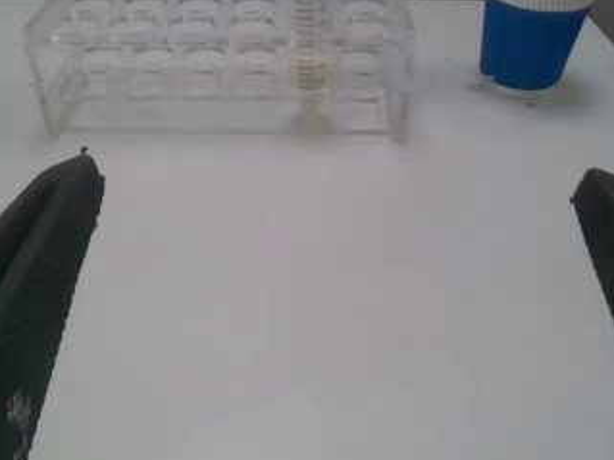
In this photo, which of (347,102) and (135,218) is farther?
(347,102)

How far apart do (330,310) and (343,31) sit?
186 mm

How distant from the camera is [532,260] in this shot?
33.3cm

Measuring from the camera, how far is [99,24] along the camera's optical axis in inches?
15.62

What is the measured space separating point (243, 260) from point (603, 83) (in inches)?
12.80

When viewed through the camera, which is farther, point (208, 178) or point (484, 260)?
point (208, 178)

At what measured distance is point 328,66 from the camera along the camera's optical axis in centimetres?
38.9

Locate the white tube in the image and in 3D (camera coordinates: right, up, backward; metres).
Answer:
(310, 22), at (0.002, 0.126, -0.374)

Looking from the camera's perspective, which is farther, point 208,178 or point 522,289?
point 208,178

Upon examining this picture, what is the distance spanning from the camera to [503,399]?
10.65 inches

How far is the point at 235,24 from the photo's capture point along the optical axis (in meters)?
0.402

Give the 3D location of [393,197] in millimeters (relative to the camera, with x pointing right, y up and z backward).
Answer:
(50, 19, -369)

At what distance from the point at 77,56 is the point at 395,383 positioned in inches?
11.03

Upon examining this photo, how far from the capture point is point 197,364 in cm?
28.0

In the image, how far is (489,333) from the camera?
0.296 m

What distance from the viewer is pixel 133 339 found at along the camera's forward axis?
0.289 metres

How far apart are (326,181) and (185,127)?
108 millimetres

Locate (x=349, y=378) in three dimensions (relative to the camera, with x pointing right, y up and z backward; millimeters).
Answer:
(18, -65, -277)
